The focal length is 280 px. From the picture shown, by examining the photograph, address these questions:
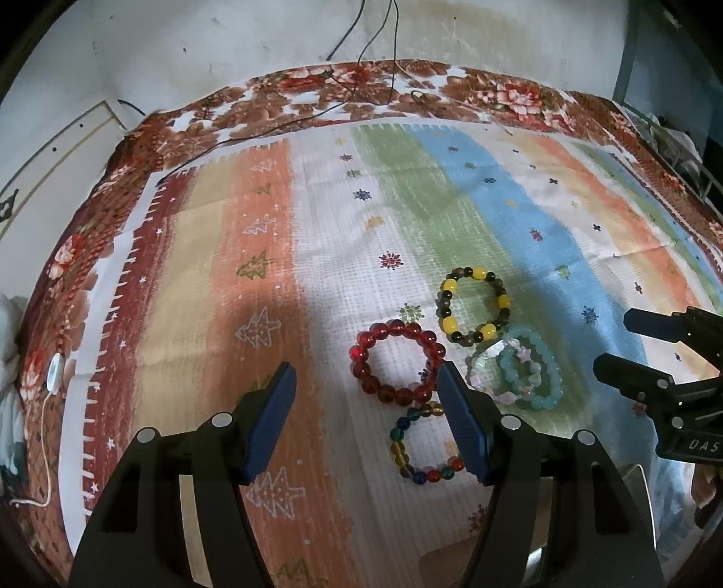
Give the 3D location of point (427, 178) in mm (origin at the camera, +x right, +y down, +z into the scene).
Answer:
(86, -168, 357)

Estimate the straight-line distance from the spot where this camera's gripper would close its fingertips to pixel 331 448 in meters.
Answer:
0.080

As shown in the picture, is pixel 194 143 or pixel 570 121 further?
pixel 570 121

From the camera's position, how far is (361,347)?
21.5 cm

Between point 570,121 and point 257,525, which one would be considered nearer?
point 257,525

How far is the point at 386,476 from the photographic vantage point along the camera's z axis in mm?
157

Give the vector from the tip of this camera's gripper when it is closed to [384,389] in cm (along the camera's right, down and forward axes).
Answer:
(1.4, 3.1, 6.3)

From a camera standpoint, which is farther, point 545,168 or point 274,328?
point 545,168

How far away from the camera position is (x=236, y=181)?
0.367 m

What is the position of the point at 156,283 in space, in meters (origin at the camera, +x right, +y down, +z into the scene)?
(-0.247, -0.018, 0.260)

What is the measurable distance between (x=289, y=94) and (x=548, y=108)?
80.9 centimetres

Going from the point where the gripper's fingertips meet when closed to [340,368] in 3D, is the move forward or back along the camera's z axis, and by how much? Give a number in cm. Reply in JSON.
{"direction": "forward", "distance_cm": 7.5}

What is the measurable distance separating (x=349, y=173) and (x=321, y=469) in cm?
35.4

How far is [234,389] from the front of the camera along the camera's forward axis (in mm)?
193

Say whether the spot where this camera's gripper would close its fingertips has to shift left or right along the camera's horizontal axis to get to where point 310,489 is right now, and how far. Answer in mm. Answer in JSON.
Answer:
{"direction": "left", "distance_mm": 36}

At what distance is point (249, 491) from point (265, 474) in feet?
0.062

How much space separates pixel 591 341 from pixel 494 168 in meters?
0.311

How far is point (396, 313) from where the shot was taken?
235 millimetres

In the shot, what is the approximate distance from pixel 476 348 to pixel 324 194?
25.6 cm

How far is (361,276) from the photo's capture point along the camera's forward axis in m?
0.257

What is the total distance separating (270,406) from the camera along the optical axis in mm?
86

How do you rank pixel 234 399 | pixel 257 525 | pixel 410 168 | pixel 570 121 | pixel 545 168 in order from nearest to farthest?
pixel 257 525 → pixel 234 399 → pixel 410 168 → pixel 545 168 → pixel 570 121

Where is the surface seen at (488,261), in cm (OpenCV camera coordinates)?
(12.8, -3.9, 26.9)

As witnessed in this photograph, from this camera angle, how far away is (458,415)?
88 mm

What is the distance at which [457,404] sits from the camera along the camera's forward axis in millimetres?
91

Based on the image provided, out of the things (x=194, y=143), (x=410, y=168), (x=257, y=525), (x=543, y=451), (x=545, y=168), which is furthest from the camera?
(x=194, y=143)

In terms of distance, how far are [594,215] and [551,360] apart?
31.4 cm
